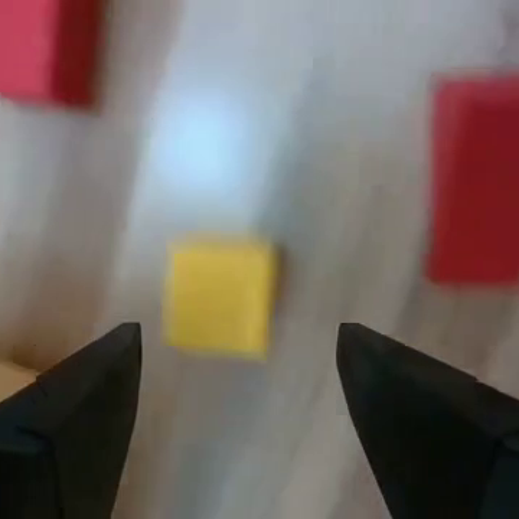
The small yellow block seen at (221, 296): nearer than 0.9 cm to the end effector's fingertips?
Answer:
No
